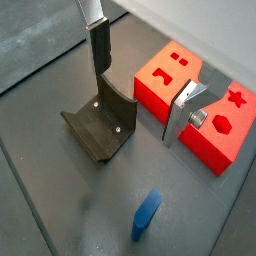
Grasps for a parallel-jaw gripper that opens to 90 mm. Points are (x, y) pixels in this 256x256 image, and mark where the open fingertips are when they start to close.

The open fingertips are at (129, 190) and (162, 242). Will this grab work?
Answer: Yes

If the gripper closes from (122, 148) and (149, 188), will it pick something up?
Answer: No

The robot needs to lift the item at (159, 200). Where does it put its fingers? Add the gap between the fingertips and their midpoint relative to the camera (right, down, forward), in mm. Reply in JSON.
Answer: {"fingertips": [[134, 201], [155, 229]], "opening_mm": 38, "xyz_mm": [27, 88, 209]}

